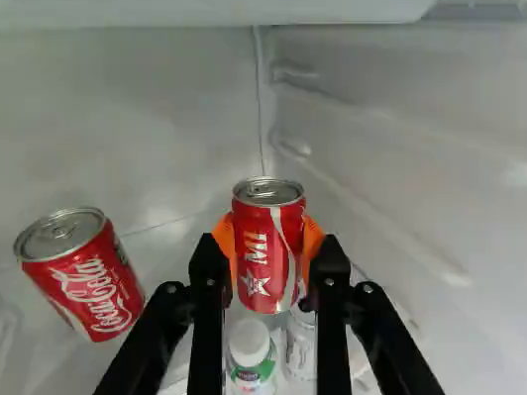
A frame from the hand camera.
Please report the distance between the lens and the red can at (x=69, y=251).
Around 5.9 inches
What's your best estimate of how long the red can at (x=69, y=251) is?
Around 4.3 inches
